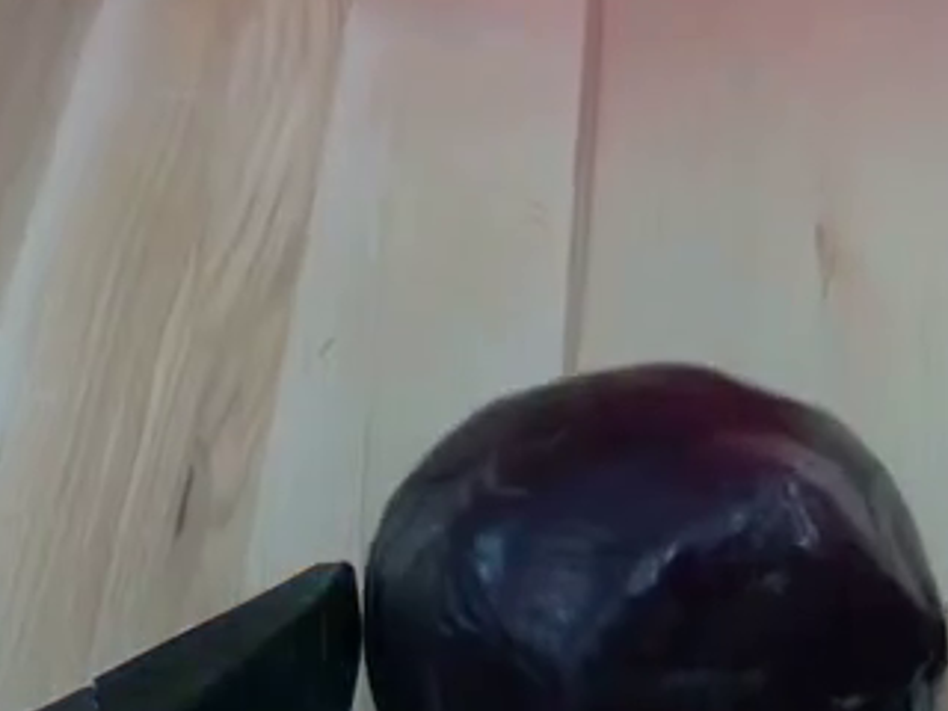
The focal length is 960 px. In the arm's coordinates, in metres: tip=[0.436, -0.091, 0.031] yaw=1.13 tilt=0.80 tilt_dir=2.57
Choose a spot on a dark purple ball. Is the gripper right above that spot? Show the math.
Dark purple ball: at (653, 647)
Spot straight below the gripper: (675, 613)
Gap right in the image ≈ -0.007 m
Gap up in the image ≈ -0.009 m
Image right, in the arm's axes = (cos(yaw), sin(yaw)) = (cos(1.13), sin(1.13)) = (0.427, 0.904)
Image up, in the arm's axes = (-sin(yaw), cos(yaw)) = (-0.904, 0.427)
Move = gap right × image right + gap up × image up = -0.007 × (0.427, 0.904) + (-0.009) × (-0.904, 0.427) = (0.005, -0.010) m
New position = tip + move = (0.436, -0.091) + (0.005, -0.010) = (0.441, -0.101) m
Distance to move = √(0.005² + (-0.010)²) = 0.011 m
Lined up (within 0.02 m)? 0.011 < 0.02, so yes
